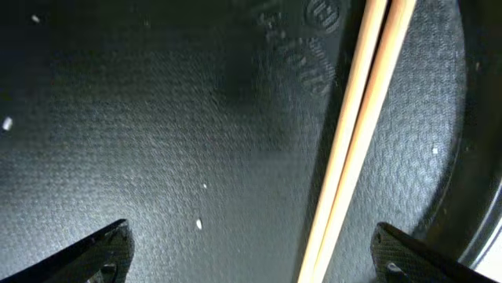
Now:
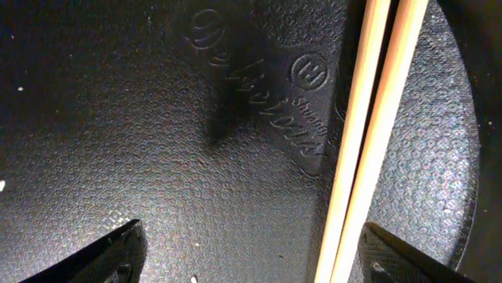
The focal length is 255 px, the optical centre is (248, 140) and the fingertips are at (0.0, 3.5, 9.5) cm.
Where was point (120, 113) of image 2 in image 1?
[139, 49]
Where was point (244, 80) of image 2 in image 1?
[261, 18]
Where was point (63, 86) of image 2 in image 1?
[81, 17]
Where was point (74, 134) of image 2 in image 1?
[88, 70]
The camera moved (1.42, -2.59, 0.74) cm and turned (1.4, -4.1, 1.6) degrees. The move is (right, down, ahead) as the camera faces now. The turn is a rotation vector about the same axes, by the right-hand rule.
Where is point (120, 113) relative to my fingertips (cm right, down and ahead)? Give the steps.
Match in image 1: (139, 49)
Lens distortion: small
Corrected for the turn = (139, 49) rotated by (-1.4, 4.1, -1.6) degrees = (158, 61)
Parallax in y = 61 − 113 = -52 px
Pixels from centre = 61 − 140 = -79 px
Depth = (focal length × move down − pixels from centre × move ahead) ÷ parallax = (255 × (-2.59) − (-79) × 0.74) ÷ (-52) = (-660.45 − (-58.46)) ÷ (-52) = -601.99 ÷ (-52) = 11.6 cm
Right of the camera = (x − centre x) × depth ÷ focal length = (120 − 248) × 11.6 ÷ 255 = -5.8 cm
Down from the camera = (y − centre y) × depth ÷ focal length = (113 − 140) × 11.6 ÷ 255 = -1.2 cm
From the fingertips = (right, down, depth) − fingertips = (-5.8, -1.2, 11.6) − (0.0, 3.5, 9.5) = (-5.8, -4.7, 2.1) cm
Between the fingers? no
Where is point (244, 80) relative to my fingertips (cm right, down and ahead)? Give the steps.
Match in image 1: (261, 18)
Lens distortion: small
Corrected for the turn = (261, 18) rotated by (-1.4, 4.1, -1.6) degrees = (276, 24)
Parallax in y = 24 − 80 = -56 px
Pixels from centre = 24 − 140 = -116 px
Depth = (focal length × move down − pixels from centre × move ahead) ÷ parallax = (255 × (-2.59) − (-116) × 0.74) ÷ (-56) = (-660.45 − (-85.84)) ÷ (-56) = -574.61 ÷ (-56) = 10.3 cm
Right of the camera = (x − centre x) × depth ÷ focal length = (244 − 248) × 10.3 ÷ 255 = -0.2 cm
Down from the camera = (y − centre y) × depth ÷ focal length = (80 − 140) × 10.3 ÷ 255 = -2.4 cm
From the fingertips = (right, down, depth) − fingertips = (-0.2, -2.4, 10.3) − (0.0, 3.5, 9.5) = (-0.2, -5.9, 0.8) cm
Between the fingers? no
